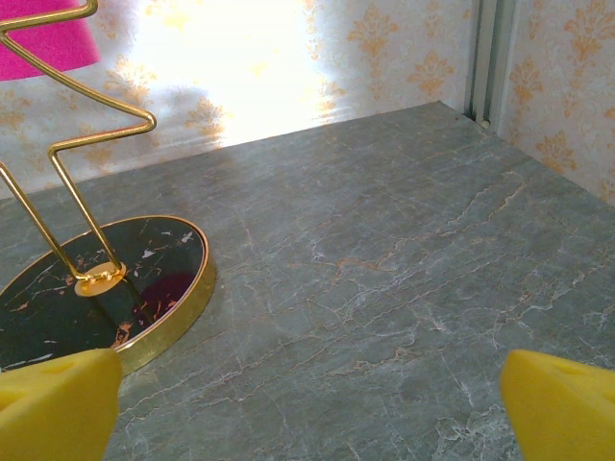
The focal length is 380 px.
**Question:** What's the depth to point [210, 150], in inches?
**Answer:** It's roughly 18.8 in from the lens.

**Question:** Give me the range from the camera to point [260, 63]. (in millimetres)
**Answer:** Estimated at 440 mm.

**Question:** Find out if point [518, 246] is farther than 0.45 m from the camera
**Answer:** No

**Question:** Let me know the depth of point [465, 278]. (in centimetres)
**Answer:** Maybe 24.4 cm.

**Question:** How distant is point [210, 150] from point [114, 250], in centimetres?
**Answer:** 22.1 cm or so.

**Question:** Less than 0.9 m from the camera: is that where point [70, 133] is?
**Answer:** Yes

